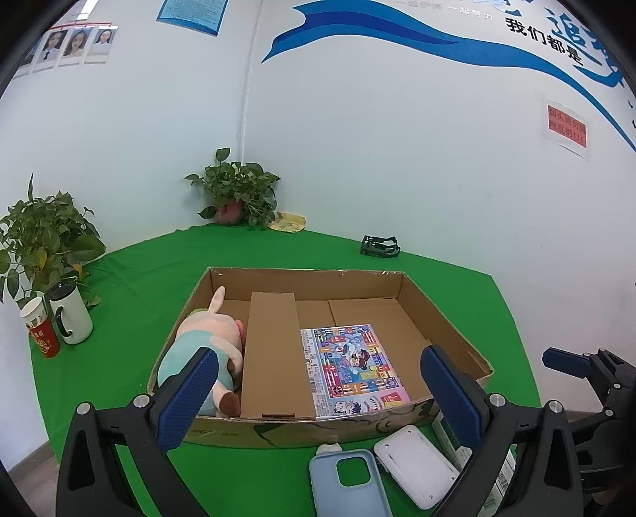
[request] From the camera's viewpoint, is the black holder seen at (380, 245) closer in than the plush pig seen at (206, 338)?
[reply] No
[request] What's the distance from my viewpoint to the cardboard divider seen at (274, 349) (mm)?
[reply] About 340 millimetres
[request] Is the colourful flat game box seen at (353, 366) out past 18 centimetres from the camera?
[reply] Yes
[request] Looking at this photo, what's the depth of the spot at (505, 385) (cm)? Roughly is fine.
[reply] About 35 centimetres
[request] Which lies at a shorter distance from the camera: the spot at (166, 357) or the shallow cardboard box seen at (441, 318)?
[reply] The spot at (166, 357)
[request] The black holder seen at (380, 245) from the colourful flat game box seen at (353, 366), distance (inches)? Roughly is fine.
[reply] About 31 inches
